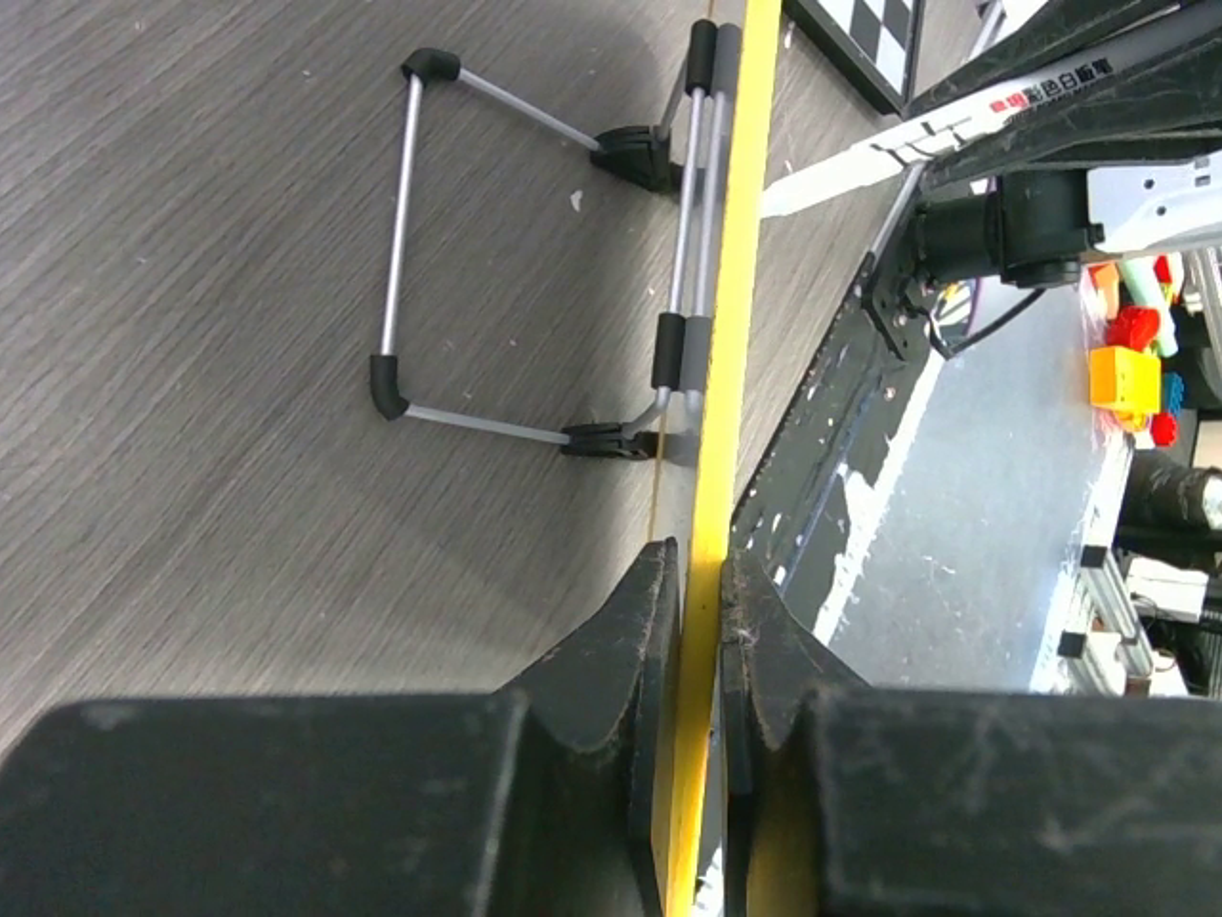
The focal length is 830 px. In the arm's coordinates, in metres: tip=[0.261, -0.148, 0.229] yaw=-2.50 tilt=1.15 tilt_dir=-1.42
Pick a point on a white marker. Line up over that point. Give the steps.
White marker: at (967, 119)
Going straight down, the gripper lands at: (267, 537)
Error right in the image ≈ 0.072 m
Error up in the image ≈ 0.101 m
Image right, in the arm's axes = (cos(yaw), sin(yaw)) = (cos(-2.50), sin(-2.50)) = (-0.801, -0.598)
Image up, in the arm's axes = (-sin(yaw), cos(yaw)) = (0.598, -0.801)
Move = error right * image right + error up * image up = 0.072 * (-0.801, -0.598) + 0.101 * (0.598, -0.801) = (0.003, -0.124) m
New position = tip + move = (0.261, -0.148) + (0.003, -0.124) = (0.264, -0.272) m
Length of the move = sqrt(0.003^2 + (-0.124)^2) = 0.124 m
Lined up already (within 0.02 m)? 0.124 >= 0.02, so no
